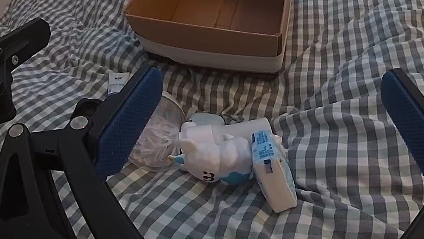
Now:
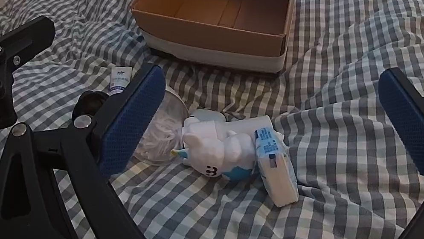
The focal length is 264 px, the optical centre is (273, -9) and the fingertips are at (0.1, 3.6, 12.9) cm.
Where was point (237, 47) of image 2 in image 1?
[233, 48]
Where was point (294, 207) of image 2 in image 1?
[292, 212]
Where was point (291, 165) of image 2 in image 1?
[288, 169]
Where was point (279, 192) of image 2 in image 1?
[276, 197]
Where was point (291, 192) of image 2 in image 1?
[289, 197]
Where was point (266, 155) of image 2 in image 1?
[261, 161]
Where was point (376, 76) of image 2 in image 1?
[377, 73]
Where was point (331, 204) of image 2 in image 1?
[331, 209]
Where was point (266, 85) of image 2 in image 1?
[265, 86]
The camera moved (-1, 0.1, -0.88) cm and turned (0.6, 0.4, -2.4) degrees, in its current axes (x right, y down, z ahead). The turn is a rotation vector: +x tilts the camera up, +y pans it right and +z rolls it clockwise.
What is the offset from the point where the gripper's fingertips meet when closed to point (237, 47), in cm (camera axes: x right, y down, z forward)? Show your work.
In image 1: (233, 48)
Lens distortion: small
With the camera's turn undone = (233, 48) rotated by (-0.6, -0.4, 2.4) degrees = (229, 49)
Shift in x = 229 − 237 = -8 px, too small to triangulate
Estimated depth ≈ 33.5 cm
Right of the camera ≈ -4.7 cm
Down from the camera ≈ 7.3 cm
From the fingertips = (right, down, depth) − fingertips = (-4.7, 7.3, 33.5) − (0.1, 3.6, 12.9) = (-4.8, 3.7, 20.6) cm
Is that point where the fingertips would close? no
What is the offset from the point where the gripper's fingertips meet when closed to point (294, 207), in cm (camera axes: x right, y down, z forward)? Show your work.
In image 1: (292, 212)
Lens distortion: too large to triangulate
Estimated depth ≈ 15.5 cm
Right of the camera ≈ 1.6 cm
Down from the camera ≈ 16.9 cm
From the fingertips = (right, down, depth) − fingertips = (1.6, 16.9, 15.5) − (0.1, 3.6, 12.9) = (1.5, 13.3, 2.6) cm
Is that point where the fingertips would close? no
